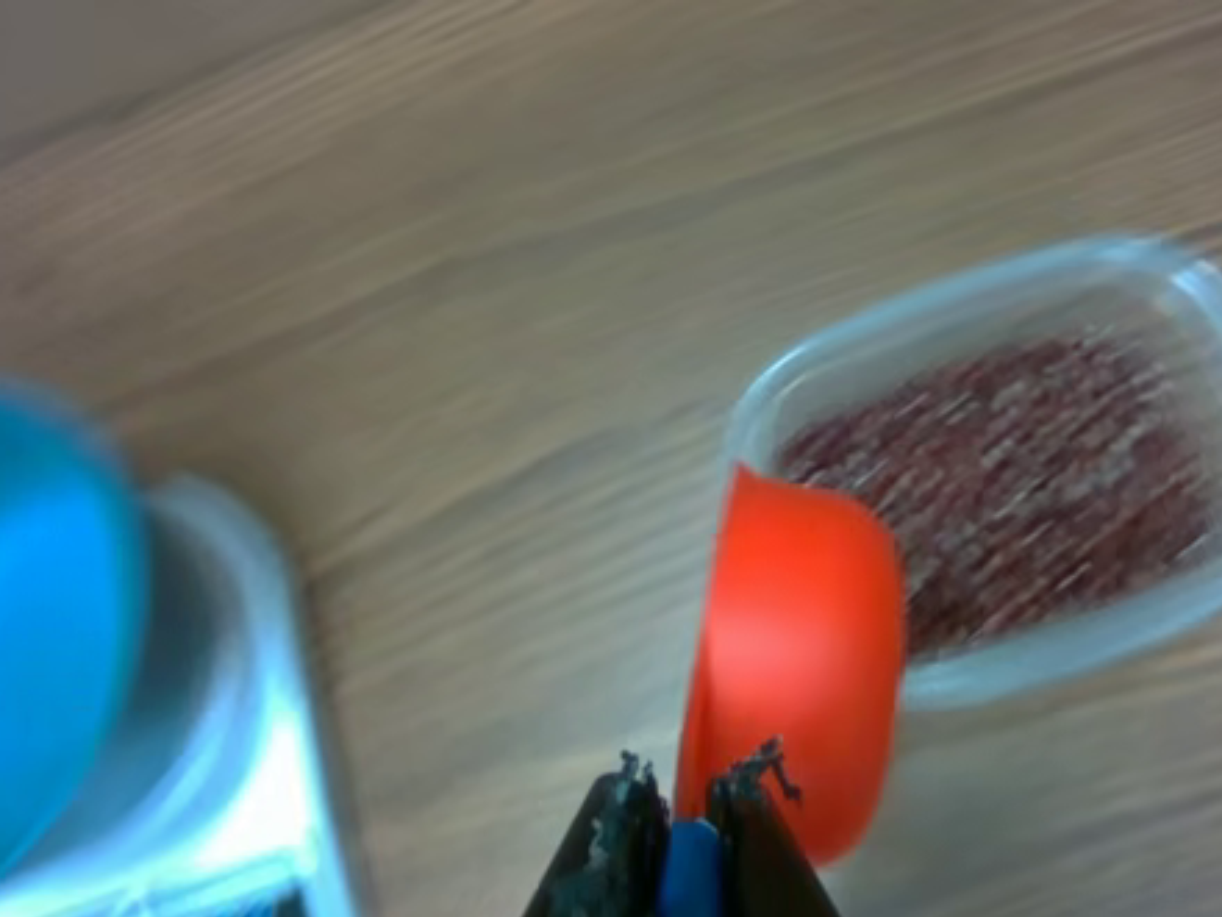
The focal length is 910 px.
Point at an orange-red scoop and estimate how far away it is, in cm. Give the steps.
Location: (801, 643)
Endpoints: (697, 650), (897, 686)
Span in the image = √((897 - 697)² + (686 - 650)²) = 203 px
Actual span ≈ 2.9 cm
Depth = focal length × actual span / span in the image = 910 × 2.9 / 203 = 13.0 cm
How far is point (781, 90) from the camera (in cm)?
38.9
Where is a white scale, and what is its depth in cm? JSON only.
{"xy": [176, 898], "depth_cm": 31.9}
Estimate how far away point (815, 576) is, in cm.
12.5
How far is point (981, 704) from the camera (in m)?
0.31
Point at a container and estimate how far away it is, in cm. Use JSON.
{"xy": [1126, 287], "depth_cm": 28.0}
